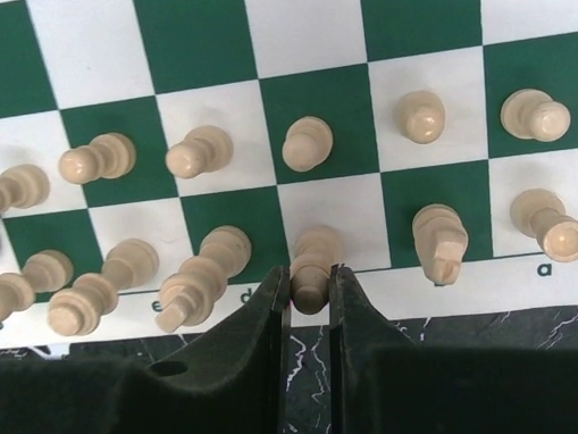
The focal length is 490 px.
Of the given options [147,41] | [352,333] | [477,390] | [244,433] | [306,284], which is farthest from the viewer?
[147,41]

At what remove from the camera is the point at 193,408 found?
4.6 centimetres

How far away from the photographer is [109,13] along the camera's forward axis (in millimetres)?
169

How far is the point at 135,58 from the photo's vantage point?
6.79 inches

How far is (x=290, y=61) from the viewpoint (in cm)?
16.3

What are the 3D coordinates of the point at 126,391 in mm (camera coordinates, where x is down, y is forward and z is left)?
(13, 38, 12)

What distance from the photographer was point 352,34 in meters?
0.157

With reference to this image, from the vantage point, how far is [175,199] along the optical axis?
0.612 ft

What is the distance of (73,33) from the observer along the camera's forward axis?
0.570 ft

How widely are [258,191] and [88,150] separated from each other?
0.057 m

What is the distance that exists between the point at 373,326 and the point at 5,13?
0.165 m

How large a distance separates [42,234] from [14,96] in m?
0.053

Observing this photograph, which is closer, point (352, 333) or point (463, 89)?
point (352, 333)

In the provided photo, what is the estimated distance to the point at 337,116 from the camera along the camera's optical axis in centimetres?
16.6

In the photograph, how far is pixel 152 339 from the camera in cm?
20.9

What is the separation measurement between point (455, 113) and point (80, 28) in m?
0.129

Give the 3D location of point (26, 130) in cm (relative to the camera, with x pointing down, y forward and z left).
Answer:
(-3.2, 18.8, 9.5)

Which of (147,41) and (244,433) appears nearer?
(244,433)

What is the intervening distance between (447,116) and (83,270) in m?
0.151

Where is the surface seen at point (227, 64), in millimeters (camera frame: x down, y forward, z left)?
(-51, 167, 20)

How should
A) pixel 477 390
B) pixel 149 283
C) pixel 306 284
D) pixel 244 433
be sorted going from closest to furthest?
pixel 477 390 < pixel 244 433 < pixel 306 284 < pixel 149 283

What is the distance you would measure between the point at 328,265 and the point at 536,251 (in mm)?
78

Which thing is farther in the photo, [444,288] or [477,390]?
[444,288]
